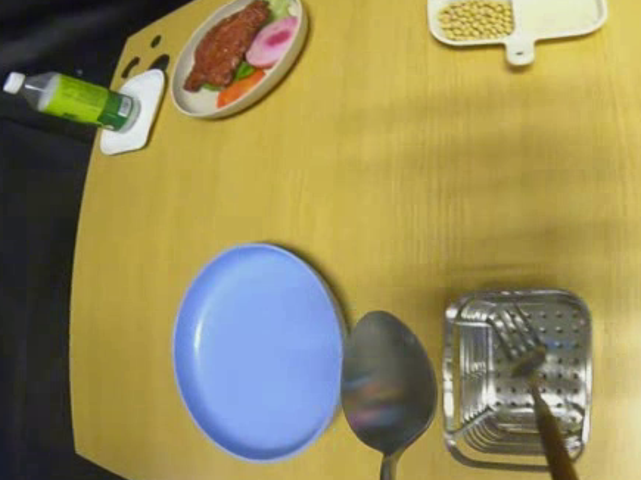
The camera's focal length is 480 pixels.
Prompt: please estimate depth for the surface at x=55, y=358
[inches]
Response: ~40.3 in

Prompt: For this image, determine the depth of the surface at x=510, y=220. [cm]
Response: ~32.6 cm

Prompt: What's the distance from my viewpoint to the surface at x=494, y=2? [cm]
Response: ~36.1 cm

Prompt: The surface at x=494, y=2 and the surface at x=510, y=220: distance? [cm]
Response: ~23.4 cm

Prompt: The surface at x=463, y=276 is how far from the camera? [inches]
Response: ~13.3 in

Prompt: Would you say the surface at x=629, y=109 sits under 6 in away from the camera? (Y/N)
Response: N

